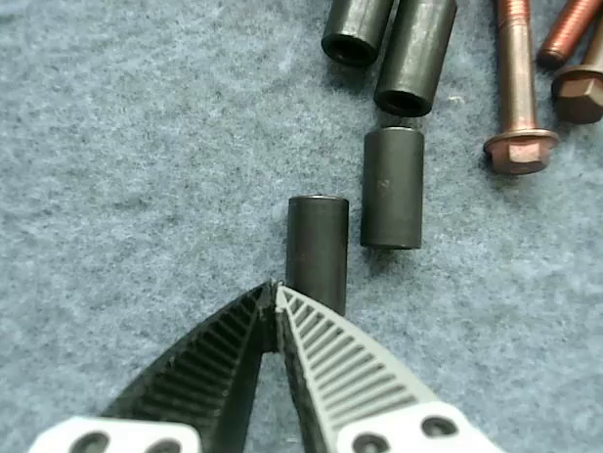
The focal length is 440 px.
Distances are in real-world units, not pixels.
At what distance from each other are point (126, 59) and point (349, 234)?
0.289 ft

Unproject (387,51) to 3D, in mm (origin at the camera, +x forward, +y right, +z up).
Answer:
(133, 26, 53)

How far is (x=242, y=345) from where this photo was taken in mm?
103

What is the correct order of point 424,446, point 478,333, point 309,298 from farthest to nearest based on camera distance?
point 478,333 > point 309,298 > point 424,446

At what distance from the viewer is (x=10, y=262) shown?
13.1 centimetres

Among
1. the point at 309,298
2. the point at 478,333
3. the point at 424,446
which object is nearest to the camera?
the point at 424,446

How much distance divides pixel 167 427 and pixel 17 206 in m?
0.095

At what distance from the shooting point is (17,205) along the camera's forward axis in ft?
0.435

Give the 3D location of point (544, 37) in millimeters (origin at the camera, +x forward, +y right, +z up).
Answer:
(146, 80, 62)

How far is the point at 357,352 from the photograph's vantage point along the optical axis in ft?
0.322

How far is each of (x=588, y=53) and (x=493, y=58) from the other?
0.028 m

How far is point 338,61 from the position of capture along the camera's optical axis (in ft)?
0.461

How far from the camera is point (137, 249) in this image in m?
0.134

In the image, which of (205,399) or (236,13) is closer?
(205,399)

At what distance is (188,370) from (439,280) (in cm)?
8.2

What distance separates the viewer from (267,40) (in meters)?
0.141

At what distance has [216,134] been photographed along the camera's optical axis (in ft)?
0.451

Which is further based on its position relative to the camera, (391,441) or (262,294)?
(262,294)

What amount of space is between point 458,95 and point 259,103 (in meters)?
0.064

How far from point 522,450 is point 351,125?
11.4 centimetres

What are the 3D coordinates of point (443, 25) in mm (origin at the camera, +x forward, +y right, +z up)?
(130, 41, 58)

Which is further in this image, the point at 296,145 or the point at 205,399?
the point at 296,145

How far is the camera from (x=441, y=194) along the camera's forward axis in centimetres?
14.0
